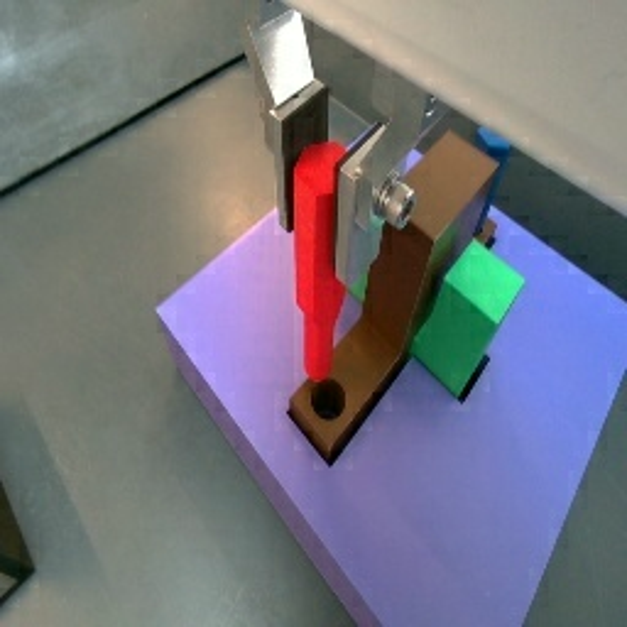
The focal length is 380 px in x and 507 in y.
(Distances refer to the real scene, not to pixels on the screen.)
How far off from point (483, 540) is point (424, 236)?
115 mm

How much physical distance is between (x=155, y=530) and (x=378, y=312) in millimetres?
168

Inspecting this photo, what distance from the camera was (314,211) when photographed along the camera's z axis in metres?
0.14

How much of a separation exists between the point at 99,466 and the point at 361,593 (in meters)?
0.18

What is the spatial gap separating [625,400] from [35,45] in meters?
0.57

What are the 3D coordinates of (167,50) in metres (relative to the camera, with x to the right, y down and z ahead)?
(-0.160, -0.228, 0.438)

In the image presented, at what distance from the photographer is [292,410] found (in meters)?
0.21

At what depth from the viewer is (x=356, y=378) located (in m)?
0.21

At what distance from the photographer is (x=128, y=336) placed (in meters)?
0.30

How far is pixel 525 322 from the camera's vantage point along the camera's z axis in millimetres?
246

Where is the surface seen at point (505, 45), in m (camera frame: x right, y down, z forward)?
(0.032, -0.032, 0.061)

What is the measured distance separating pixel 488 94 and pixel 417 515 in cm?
16.4

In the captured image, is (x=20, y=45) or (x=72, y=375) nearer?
(x=72, y=375)

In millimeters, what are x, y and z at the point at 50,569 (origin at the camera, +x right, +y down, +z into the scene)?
(-151, 113, 222)

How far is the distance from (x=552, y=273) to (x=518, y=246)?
0.086 feet

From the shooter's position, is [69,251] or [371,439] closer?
[371,439]

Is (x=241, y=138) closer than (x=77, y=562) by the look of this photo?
No

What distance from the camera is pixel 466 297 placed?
184 mm

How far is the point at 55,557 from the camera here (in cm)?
22.5

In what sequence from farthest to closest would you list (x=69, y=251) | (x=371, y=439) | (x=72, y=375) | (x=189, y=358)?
(x=69, y=251)
(x=72, y=375)
(x=189, y=358)
(x=371, y=439)

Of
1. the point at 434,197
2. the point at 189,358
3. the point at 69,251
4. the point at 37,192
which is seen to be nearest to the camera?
the point at 434,197

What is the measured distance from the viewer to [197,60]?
455 millimetres

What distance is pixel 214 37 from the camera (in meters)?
0.47
